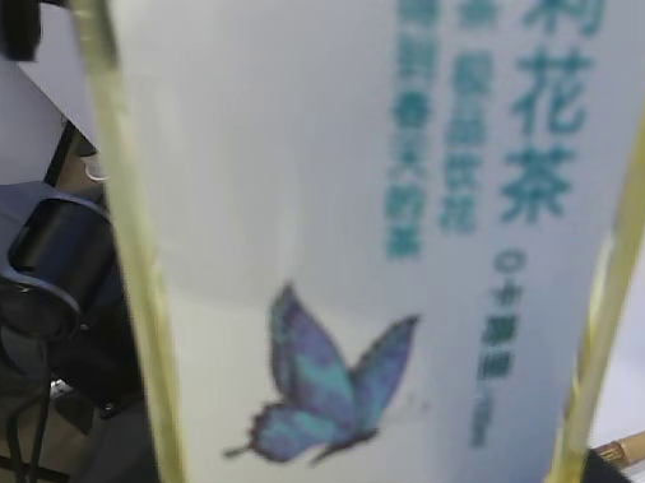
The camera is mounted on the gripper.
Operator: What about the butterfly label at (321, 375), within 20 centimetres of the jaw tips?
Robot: Yes
